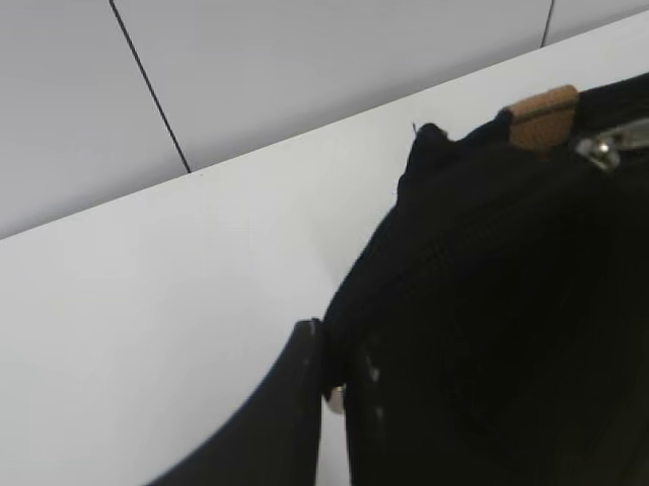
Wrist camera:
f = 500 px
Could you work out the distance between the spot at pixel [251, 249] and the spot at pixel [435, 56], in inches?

10.3

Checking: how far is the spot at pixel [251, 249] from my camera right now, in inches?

15.1

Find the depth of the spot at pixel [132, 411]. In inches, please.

12.3

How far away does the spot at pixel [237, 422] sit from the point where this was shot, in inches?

3.0

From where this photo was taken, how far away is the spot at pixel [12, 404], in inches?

12.8

